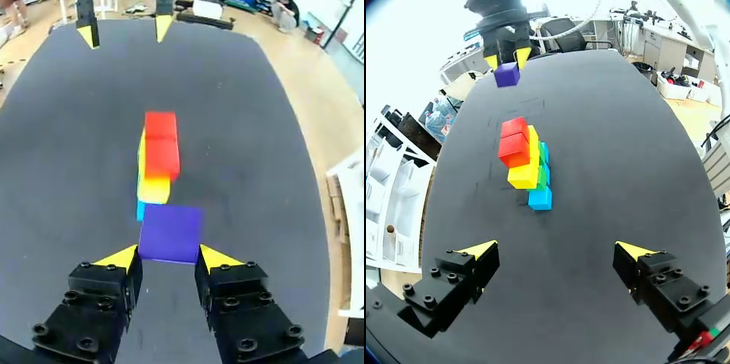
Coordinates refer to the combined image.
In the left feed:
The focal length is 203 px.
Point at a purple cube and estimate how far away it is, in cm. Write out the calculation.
Pixel: (168, 234)
Endpoints: (141, 230), (200, 236)
Apparent size = √((200 − 141)² + (236 − 230)²) = 59 px
True size ≈ 3.0 cm
Distance = focal length × true size ÷ apparent size = 203 × 3.0 ÷ 59 = 10.3 cm
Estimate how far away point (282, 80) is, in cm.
174.5
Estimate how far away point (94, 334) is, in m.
0.044
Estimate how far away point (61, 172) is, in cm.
27.9
